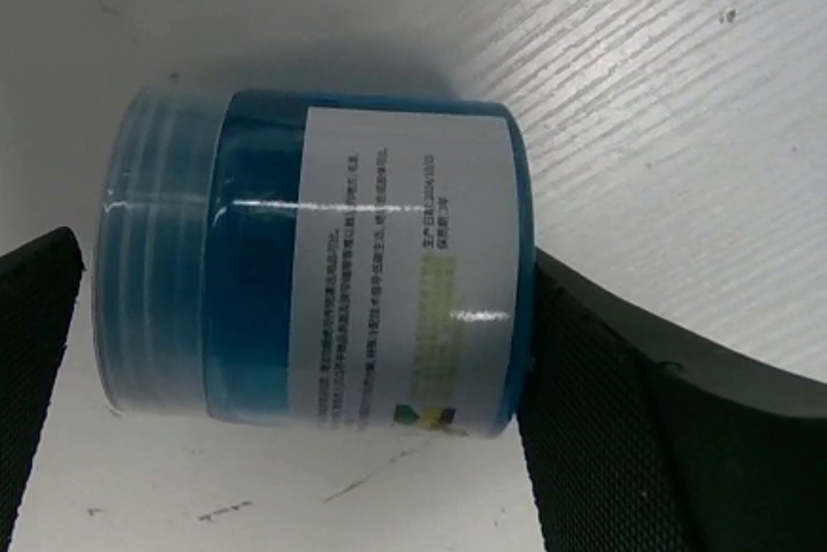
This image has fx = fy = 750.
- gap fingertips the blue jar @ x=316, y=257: 4cm.
